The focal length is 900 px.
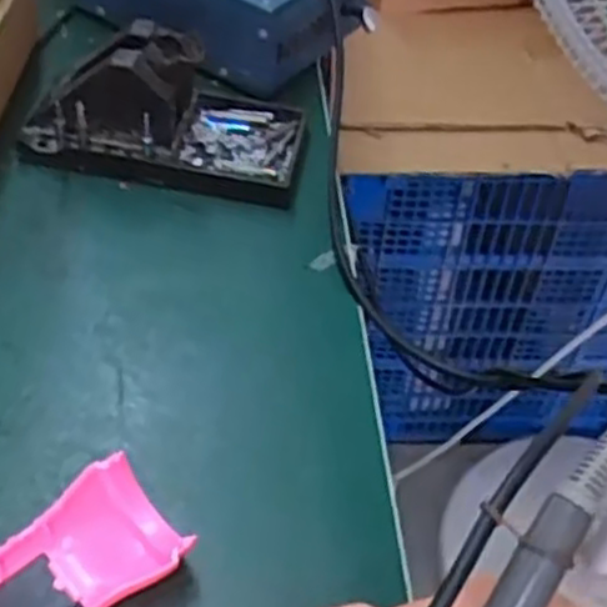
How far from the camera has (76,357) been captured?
16.66 inches

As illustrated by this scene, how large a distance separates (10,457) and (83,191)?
0.174 metres

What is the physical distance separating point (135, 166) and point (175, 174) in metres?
0.023

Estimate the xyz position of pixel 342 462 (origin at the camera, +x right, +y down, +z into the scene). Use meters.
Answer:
(0.017, 0.072, 0.414)

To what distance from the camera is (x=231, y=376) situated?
429 millimetres

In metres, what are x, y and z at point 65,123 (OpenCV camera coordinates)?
(-0.133, -0.101, 0.490)

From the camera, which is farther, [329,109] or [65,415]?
[329,109]

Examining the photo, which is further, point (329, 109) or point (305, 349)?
point (329, 109)

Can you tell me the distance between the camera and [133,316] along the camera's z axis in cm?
44.3

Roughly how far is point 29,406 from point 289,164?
0.209m

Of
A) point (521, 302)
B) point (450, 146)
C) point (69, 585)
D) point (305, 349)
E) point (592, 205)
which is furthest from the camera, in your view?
point (521, 302)

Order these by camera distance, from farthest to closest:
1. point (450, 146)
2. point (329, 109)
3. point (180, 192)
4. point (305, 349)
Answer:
point (450, 146) > point (329, 109) > point (180, 192) > point (305, 349)

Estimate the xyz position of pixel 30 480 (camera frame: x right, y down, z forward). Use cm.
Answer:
(-11.6, 7.5, 37.9)

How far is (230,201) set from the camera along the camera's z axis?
503 millimetres

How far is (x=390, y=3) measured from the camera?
0.976 metres

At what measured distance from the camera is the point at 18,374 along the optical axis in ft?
1.349

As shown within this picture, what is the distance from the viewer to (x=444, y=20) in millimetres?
1010

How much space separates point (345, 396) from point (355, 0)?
27.7 cm

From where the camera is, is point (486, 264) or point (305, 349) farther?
point (486, 264)

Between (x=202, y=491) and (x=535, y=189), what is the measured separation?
0.634 meters

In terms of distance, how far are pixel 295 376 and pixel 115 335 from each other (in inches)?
3.52

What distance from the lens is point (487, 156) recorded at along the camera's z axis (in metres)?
0.830

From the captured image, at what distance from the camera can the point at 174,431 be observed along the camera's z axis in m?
0.405
